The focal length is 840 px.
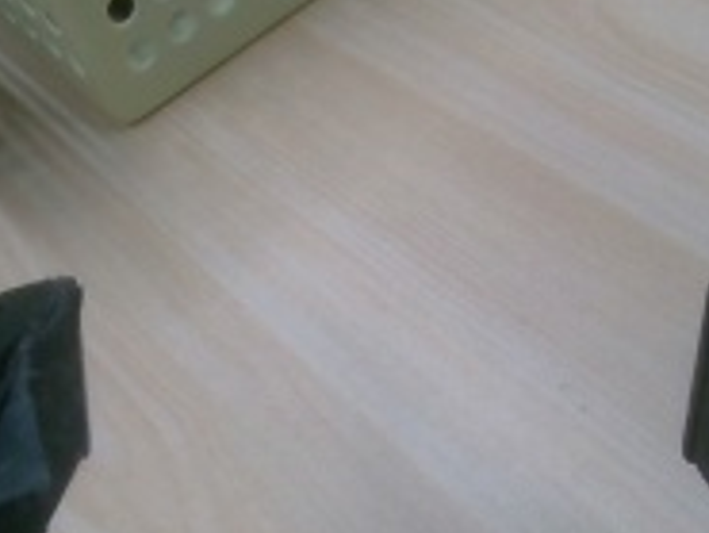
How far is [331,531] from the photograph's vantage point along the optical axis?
0.169 metres

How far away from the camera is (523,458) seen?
172 mm

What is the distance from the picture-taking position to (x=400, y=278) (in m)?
0.203

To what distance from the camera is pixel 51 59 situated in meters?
0.263

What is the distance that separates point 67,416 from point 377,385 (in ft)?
0.346

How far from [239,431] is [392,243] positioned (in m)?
0.060

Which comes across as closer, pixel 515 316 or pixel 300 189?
pixel 515 316

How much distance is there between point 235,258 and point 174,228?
0.072 feet

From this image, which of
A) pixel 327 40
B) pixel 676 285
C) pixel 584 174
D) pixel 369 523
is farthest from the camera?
pixel 327 40

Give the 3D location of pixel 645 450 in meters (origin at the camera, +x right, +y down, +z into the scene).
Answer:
(0.058, 0.037, 0.169)

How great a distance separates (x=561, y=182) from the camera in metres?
0.212

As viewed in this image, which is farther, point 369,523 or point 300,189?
point 300,189

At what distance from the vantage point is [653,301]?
189 mm

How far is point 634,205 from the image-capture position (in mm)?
205

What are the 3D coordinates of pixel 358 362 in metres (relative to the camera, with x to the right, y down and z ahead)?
(0.001, 0.022, 0.191)

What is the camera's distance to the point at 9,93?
0.271 meters

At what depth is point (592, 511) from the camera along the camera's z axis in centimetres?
16.4

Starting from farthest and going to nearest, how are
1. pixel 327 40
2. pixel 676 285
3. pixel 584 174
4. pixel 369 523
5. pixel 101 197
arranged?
pixel 327 40 > pixel 101 197 > pixel 584 174 > pixel 676 285 > pixel 369 523

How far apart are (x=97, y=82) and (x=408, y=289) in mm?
110

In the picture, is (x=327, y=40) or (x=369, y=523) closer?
(x=369, y=523)

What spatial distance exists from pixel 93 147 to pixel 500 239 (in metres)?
0.126

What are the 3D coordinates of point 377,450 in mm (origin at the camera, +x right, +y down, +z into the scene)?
(5, 39, 178)

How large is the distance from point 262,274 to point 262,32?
0.096 m
